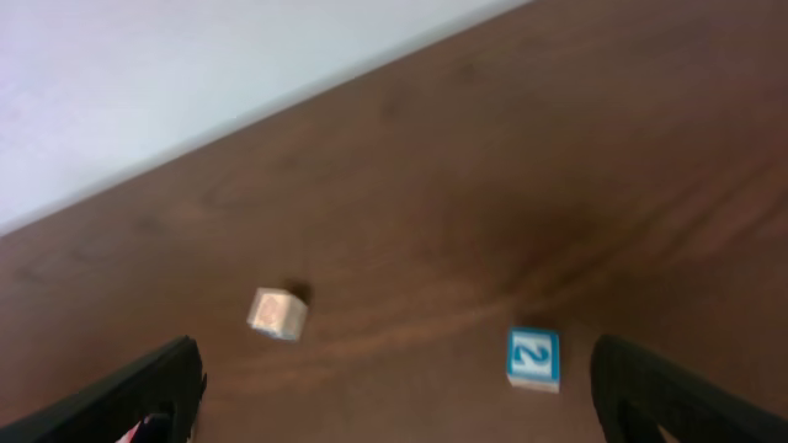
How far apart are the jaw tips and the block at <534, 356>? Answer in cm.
17.3 cm
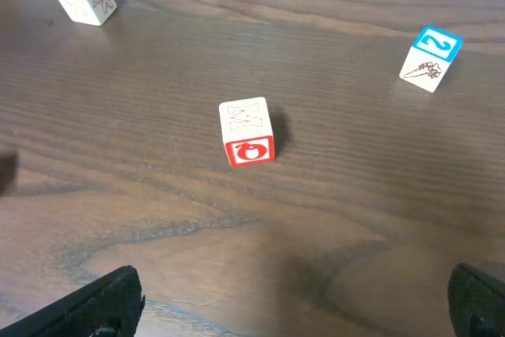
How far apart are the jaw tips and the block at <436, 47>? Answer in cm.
20.6 cm
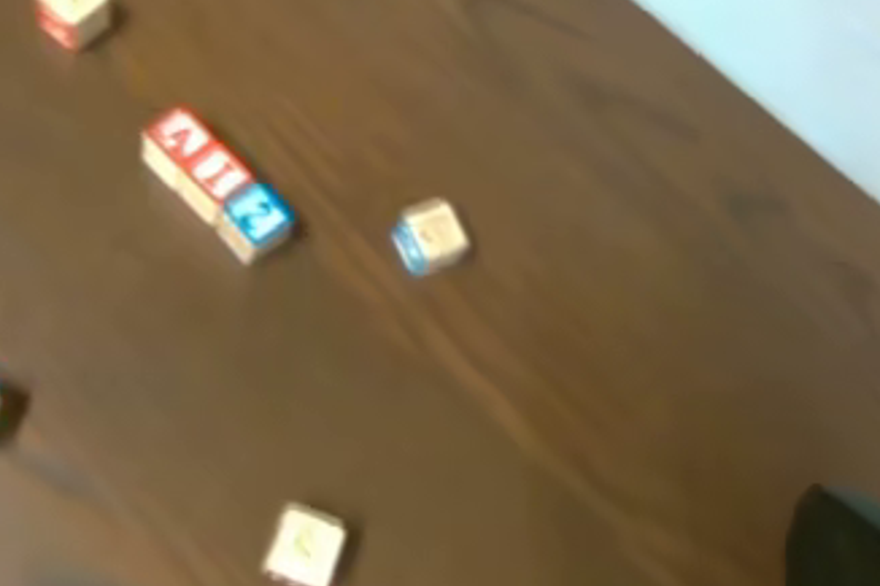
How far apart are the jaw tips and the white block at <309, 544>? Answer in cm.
35.4 cm
